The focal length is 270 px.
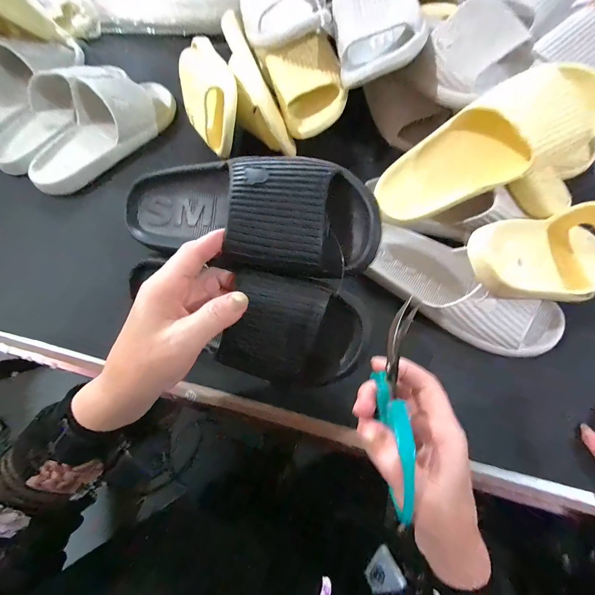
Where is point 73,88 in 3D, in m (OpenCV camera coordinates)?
(-0.341, -0.317, 0.416)

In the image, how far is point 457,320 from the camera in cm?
31.1

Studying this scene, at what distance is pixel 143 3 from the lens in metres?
0.65

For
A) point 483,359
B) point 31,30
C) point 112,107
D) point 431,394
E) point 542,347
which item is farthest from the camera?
point 31,30

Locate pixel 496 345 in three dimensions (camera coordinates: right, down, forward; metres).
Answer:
(0.225, 0.054, 0.309)

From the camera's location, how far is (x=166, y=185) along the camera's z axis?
29.8cm

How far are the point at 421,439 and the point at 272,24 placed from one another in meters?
0.52

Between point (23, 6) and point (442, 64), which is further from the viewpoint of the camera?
point (23, 6)

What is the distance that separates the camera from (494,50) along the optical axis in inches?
12.65

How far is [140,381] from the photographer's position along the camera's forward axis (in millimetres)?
184

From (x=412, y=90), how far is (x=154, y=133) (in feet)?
1.39

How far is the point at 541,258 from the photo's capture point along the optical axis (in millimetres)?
298

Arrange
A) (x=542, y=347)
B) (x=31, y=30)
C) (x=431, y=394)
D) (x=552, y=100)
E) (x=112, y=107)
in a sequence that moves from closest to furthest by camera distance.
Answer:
1. (x=431, y=394)
2. (x=552, y=100)
3. (x=542, y=347)
4. (x=112, y=107)
5. (x=31, y=30)

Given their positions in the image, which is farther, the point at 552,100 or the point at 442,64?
the point at 442,64

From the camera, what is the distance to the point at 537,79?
0.925ft

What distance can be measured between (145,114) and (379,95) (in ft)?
1.23

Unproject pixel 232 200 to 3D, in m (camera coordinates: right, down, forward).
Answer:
(-0.052, -0.077, 0.220)

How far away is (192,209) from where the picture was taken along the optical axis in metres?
0.29

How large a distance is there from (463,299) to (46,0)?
0.96 m

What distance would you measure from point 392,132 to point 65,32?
651 mm

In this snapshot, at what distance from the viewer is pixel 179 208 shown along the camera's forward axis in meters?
0.30

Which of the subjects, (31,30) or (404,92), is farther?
(31,30)

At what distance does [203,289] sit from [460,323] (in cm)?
27.9
